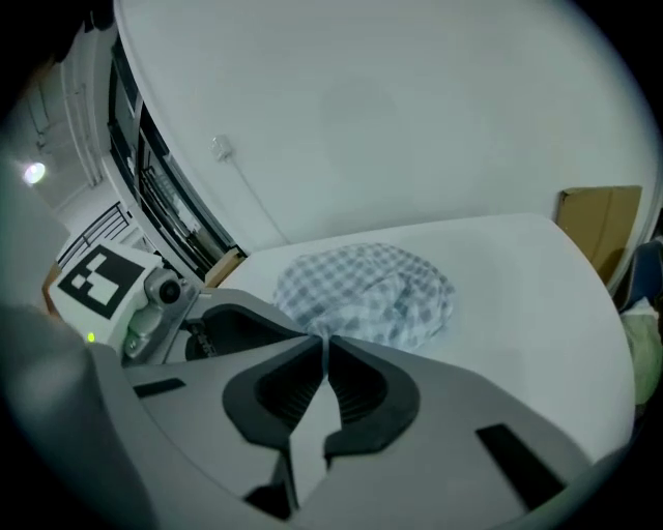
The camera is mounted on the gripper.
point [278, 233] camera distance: 71.6 cm
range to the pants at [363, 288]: 20.0 cm
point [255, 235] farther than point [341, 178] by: 34.1 cm
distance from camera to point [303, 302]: 19.5 cm
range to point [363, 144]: 36.1 cm
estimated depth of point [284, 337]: 12.1 cm
